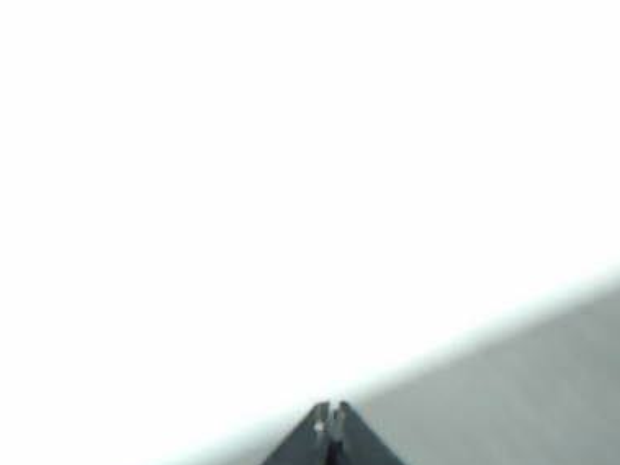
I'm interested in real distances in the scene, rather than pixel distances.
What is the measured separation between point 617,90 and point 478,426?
42.1 cm

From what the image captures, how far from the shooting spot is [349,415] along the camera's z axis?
0.128m

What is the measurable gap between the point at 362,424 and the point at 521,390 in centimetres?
74.6

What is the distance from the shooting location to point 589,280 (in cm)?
95.0

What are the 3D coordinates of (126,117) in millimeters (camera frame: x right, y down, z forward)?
(-175, -110, 725)

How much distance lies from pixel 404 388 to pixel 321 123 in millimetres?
334

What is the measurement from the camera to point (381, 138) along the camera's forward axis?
0.805m

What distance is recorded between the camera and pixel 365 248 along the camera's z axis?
2.769 ft

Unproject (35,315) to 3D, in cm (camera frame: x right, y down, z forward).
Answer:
(-27.9, 8.4, 76.2)

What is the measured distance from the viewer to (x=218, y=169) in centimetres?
76.6

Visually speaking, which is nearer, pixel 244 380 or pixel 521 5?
pixel 521 5

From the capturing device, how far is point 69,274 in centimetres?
75.8

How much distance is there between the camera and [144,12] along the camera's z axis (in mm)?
700

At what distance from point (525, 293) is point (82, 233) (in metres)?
0.536

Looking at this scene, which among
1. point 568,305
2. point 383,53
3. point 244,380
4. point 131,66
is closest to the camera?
point 131,66

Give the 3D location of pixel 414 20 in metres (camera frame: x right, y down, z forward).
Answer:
(0.107, -0.217, 0.774)

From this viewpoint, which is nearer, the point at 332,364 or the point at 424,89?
the point at 424,89

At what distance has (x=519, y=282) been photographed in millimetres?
921

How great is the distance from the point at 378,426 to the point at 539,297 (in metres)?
0.274

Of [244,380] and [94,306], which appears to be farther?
[244,380]

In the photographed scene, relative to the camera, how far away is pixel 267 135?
769 millimetres

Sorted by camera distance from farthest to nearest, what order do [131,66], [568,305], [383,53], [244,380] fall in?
1. [568,305]
2. [244,380]
3. [383,53]
4. [131,66]

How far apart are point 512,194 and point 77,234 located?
19.27 inches
